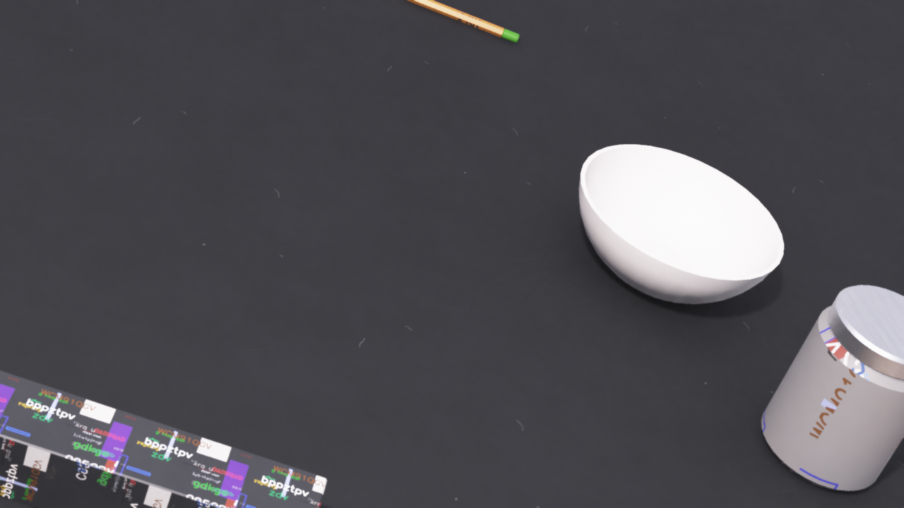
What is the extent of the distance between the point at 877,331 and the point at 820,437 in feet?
0.25

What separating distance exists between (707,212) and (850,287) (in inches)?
8.03

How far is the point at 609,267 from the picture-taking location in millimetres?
1198

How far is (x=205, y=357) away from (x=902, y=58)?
925 mm

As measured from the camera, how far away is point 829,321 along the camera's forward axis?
1073 mm

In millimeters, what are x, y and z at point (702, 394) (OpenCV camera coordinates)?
(164, 92, 1142)

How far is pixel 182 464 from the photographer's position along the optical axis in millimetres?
879

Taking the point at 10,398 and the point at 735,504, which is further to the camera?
the point at 735,504

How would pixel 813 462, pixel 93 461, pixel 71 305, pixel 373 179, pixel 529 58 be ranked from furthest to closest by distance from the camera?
pixel 529 58
pixel 373 179
pixel 813 462
pixel 71 305
pixel 93 461

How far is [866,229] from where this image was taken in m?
1.39

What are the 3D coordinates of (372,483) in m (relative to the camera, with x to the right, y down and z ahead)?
(-0.044, 0.128, 0.973)

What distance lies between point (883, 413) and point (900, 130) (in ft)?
1.83

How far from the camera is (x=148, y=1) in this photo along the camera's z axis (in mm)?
1310

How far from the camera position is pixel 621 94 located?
1.44 meters

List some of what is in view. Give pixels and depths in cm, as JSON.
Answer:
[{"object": "bowl", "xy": [675, 225], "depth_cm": 127.7}]

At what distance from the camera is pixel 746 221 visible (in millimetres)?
1260

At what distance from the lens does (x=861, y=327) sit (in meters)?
1.06
